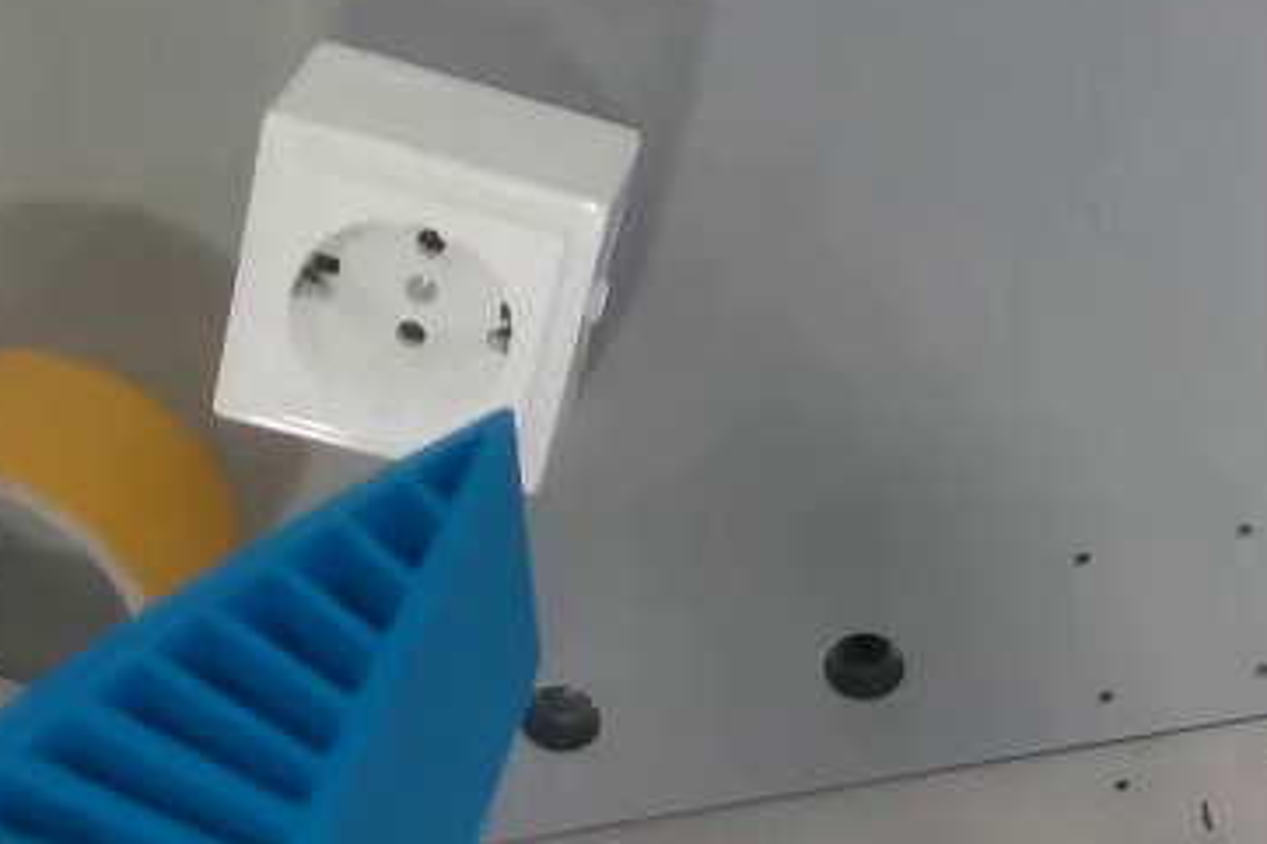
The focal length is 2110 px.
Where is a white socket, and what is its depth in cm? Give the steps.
Pixel: (432, 218)
Endpoints: (376, 453), (464, 82)
Span in pixels = √((464 - 376)² + (453 - 82)²) = 381 px
Actual span ≈ 7.3 cm
Depth = focal length × actual span / span in pixels = 2110 × 7.3 / 381 = 40.4 cm
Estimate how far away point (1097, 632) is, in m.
0.471
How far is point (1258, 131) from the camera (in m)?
0.422
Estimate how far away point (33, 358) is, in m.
0.433
